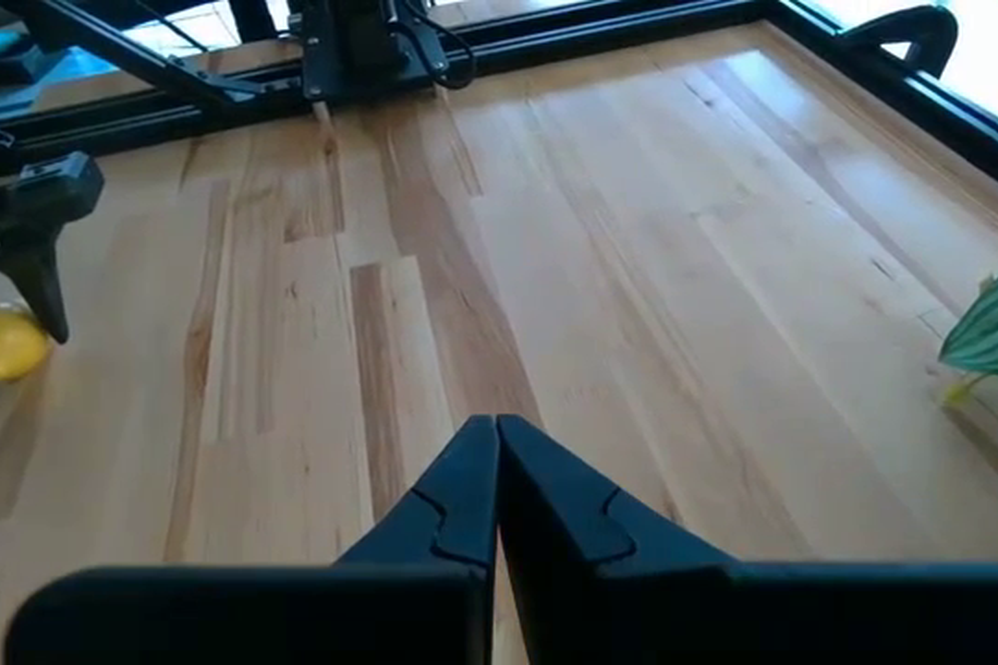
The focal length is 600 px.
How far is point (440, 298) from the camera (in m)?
0.36
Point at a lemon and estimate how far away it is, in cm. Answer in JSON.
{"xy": [0, 333], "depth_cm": 33.8}
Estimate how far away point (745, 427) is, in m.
0.28
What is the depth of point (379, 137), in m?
0.49
